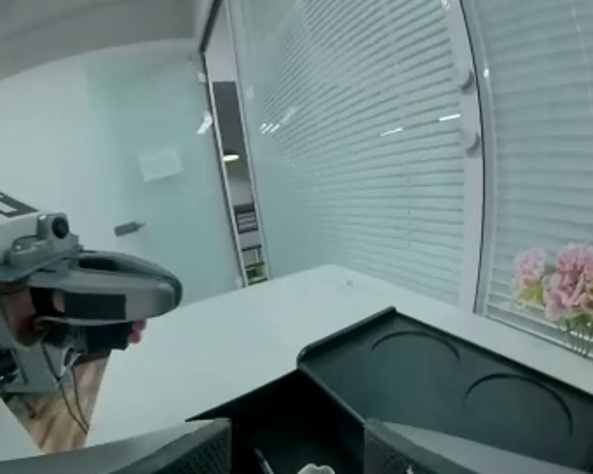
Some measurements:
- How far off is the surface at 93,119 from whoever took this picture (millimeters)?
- 1709 mm
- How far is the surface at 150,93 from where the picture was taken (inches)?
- 74.4 in
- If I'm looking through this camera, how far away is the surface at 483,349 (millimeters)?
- 190 mm
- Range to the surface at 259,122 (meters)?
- 1.165 m
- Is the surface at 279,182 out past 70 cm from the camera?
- yep
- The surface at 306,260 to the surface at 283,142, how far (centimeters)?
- 45.0 cm
